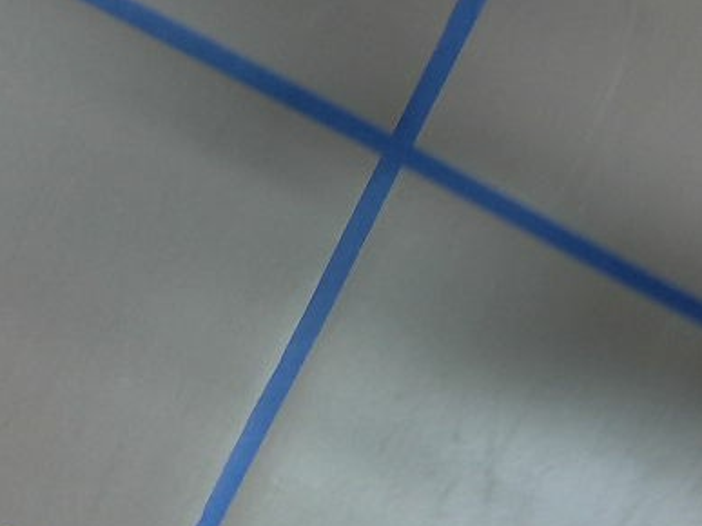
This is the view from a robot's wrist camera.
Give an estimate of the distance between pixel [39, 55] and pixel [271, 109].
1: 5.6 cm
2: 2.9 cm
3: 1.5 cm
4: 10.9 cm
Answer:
4
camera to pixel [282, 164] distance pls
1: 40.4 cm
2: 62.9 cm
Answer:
1
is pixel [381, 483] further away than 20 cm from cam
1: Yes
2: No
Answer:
1
